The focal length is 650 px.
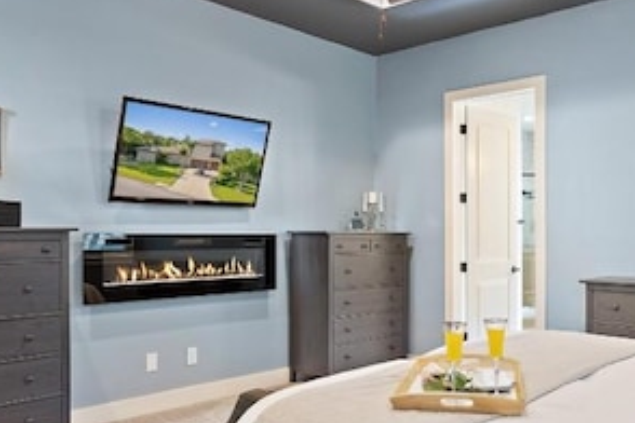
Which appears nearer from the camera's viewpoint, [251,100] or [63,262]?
[63,262]

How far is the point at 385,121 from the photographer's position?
18.8 ft

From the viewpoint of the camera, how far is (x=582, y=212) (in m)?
4.27

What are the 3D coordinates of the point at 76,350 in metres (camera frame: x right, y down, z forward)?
(-1.38, 0.83, 4.07)

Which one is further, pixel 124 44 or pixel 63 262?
pixel 124 44

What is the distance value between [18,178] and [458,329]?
112 inches

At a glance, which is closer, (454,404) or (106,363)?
(454,404)

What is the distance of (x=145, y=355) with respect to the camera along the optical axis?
4343mm

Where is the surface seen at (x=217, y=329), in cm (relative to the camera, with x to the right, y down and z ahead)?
(-67, 83, 472)

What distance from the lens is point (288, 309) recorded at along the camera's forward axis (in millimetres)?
5115

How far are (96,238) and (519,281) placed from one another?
12.0ft

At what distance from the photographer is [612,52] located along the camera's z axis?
13.6 ft

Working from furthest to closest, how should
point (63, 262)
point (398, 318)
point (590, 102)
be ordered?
point (398, 318) > point (590, 102) > point (63, 262)

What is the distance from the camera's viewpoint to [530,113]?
642cm

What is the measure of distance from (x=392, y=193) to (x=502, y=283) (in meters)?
1.26

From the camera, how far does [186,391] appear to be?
14.8 feet

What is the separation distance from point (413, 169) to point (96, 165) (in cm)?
247

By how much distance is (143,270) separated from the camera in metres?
4.33

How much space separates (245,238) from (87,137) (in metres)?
1.24

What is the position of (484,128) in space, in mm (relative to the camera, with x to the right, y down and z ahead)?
(1430, -700, 5385)

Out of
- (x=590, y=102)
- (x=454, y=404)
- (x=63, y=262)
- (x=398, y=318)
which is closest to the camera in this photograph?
(x=454, y=404)

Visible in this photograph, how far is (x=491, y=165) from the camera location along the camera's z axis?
214 inches

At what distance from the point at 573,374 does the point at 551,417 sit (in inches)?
17.9
